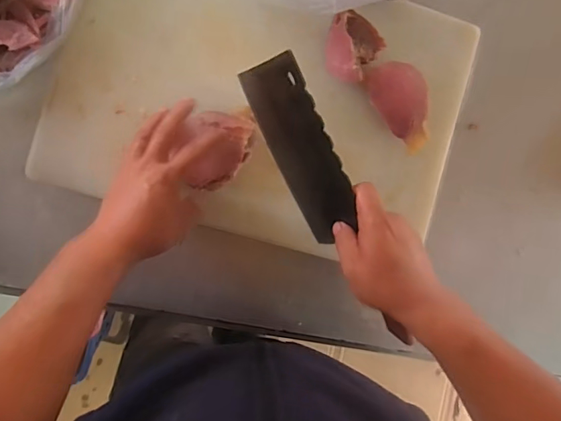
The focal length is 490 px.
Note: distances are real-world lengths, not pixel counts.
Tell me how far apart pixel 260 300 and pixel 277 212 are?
4.26 inches

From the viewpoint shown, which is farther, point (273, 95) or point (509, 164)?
point (509, 164)

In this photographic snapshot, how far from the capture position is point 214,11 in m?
0.519

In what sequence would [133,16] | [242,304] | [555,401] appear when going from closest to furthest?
[555,401] < [133,16] < [242,304]

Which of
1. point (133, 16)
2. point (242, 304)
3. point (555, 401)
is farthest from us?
point (242, 304)

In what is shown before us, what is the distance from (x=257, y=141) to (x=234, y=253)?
0.437 feet

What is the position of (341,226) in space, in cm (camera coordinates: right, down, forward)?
(6.0, 1.5, 48.1)

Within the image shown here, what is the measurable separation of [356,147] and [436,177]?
0.105m

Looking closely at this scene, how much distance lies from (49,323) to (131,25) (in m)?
0.311

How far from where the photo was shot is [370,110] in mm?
563

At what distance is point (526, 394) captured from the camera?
36.8 centimetres

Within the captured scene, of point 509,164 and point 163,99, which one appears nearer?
point 163,99

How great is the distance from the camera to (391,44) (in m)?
0.570

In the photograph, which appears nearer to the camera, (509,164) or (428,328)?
(428,328)

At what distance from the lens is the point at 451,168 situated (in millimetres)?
627

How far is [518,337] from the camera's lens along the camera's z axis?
0.634 meters

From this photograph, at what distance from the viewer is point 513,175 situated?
624mm

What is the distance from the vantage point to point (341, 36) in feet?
1.793

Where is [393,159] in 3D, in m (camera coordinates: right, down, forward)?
(0.131, -0.060, 0.569)

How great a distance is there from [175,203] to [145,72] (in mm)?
161

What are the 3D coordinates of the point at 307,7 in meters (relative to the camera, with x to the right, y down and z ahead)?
(0.028, -0.210, 0.502)

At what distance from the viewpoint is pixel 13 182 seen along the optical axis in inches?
20.68

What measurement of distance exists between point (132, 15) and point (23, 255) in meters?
0.283
